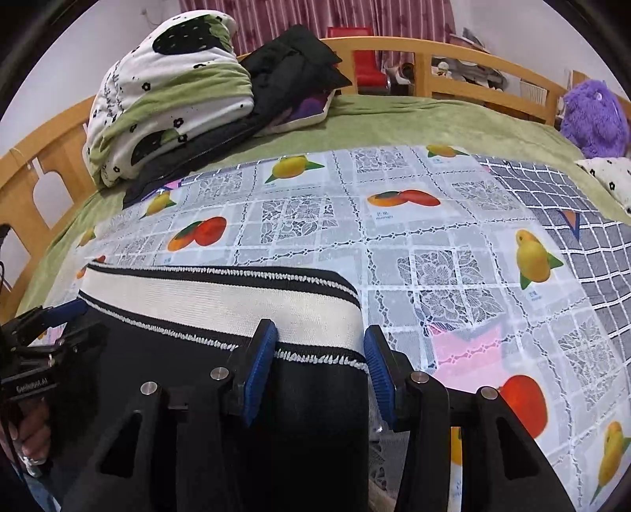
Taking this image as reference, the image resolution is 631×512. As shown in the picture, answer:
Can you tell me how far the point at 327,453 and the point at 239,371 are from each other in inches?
2.00

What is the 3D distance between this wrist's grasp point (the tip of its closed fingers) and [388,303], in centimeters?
7.4

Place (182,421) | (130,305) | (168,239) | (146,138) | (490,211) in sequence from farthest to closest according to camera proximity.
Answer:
1. (146,138)
2. (168,239)
3. (490,211)
4. (130,305)
5. (182,421)

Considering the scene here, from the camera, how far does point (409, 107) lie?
56.2 centimetres

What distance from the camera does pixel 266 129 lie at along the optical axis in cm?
49.0

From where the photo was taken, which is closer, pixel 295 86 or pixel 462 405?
pixel 462 405

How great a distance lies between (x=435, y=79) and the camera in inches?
23.85

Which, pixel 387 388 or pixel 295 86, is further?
pixel 295 86

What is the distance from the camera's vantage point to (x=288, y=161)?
0.352 meters

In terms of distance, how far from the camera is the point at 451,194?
25.5 cm

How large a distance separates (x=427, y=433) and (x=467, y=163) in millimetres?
385

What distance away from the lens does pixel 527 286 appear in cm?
16.4

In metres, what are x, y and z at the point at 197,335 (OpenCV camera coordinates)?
(-0.067, 0.036, 0.116)

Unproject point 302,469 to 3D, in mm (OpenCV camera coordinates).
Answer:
(-8, 83, 75)

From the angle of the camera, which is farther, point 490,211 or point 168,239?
point 168,239

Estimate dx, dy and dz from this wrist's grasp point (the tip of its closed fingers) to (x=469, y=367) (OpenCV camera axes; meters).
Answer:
(0.101, 0.032, 0.006)

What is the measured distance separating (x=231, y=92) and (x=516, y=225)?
0.551m

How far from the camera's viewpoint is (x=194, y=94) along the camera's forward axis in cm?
35.5

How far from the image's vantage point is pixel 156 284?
136 millimetres

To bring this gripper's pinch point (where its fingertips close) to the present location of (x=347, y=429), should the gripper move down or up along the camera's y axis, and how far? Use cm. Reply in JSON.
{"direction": "down", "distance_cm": 3.1}

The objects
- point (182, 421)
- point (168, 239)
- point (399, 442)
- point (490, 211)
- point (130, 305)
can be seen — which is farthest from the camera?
point (168, 239)

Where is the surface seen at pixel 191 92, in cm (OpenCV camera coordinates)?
(-26.7, -36.3, 35.0)

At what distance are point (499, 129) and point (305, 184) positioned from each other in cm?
63.9

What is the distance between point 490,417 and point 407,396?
0.030m

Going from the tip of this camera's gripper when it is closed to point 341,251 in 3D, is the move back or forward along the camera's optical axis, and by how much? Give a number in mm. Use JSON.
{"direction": "forward", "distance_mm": 85}

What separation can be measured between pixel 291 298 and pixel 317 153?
1.026ft

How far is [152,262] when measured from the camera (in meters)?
0.248
